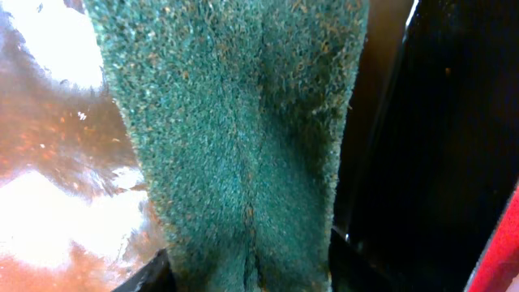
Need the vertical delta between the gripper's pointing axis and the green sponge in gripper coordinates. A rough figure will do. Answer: up 47 mm
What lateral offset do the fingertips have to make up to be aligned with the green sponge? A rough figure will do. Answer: left 3 mm
